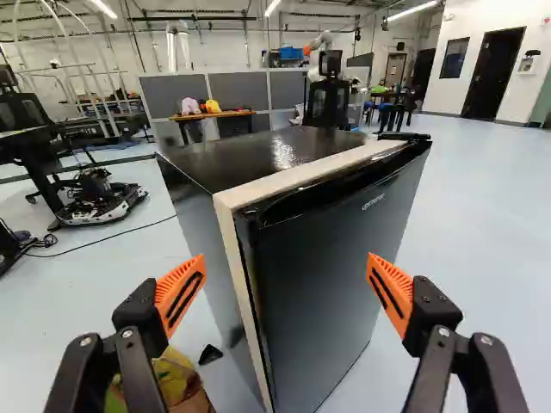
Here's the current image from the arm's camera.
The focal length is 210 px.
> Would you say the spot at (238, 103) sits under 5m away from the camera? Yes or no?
yes
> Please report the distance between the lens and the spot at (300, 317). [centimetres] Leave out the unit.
31.6
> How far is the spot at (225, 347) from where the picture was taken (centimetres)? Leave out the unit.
80.5
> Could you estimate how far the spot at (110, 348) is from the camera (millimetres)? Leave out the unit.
102
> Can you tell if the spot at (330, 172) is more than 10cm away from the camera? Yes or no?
yes
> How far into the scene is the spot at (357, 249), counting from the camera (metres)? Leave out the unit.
0.363
